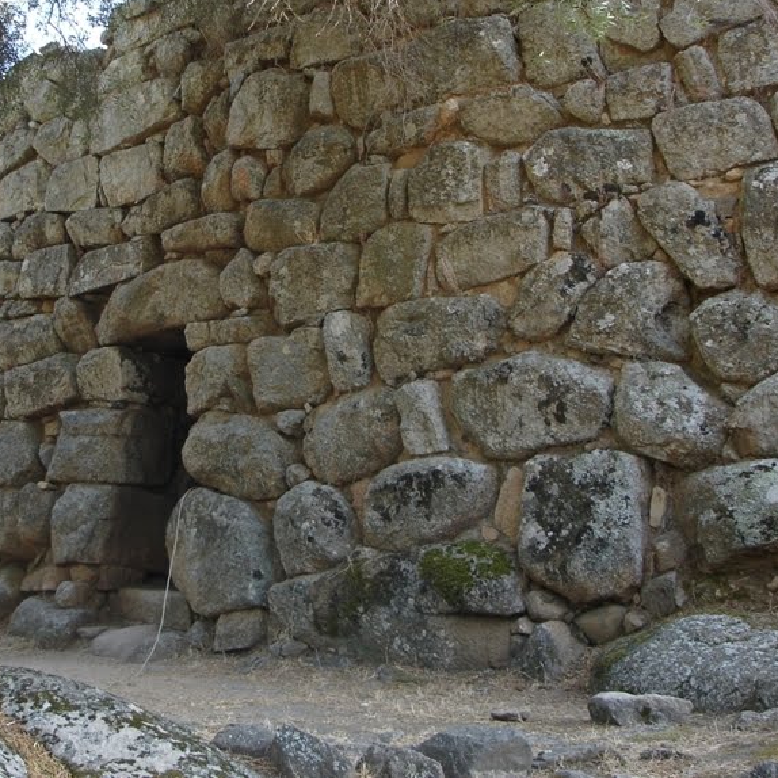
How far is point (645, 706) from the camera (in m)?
3.621
